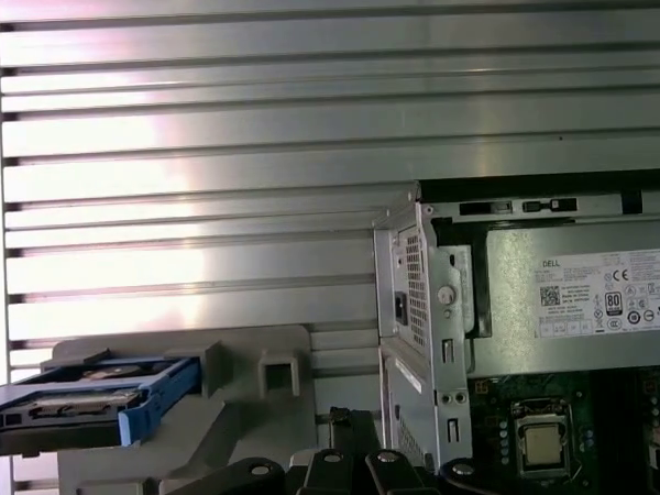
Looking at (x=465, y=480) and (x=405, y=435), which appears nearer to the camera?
(x=465, y=480)

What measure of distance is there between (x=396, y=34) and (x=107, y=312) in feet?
1.163

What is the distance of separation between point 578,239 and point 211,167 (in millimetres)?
287

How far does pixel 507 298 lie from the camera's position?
223mm

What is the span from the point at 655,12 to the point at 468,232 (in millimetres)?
363

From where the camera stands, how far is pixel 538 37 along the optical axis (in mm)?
398

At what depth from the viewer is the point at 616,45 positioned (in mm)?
401

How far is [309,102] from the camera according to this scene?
387mm

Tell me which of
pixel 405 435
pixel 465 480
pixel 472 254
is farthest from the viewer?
pixel 405 435

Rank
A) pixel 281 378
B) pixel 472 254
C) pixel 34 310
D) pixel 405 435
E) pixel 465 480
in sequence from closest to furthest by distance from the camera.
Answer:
pixel 465 480 → pixel 472 254 → pixel 405 435 → pixel 281 378 → pixel 34 310

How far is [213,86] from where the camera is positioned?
1.262 feet

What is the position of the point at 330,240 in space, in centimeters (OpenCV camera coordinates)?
(0.0, -0.6, 38.2)

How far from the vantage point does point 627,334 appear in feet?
0.740

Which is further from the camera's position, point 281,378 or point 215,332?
point 215,332

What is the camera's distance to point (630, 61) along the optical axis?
0.401 meters

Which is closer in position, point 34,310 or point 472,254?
point 472,254

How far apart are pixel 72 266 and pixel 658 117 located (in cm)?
54.3

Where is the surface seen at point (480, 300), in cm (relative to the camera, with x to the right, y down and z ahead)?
(7.3, 2.6, 21.3)

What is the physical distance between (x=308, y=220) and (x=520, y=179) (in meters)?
0.201

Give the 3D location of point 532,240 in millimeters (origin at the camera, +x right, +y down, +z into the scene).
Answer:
(105, -4, 226)

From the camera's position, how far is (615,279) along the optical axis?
0.744 ft

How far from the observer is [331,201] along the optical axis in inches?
15.10

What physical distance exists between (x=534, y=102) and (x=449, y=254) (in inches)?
10.33
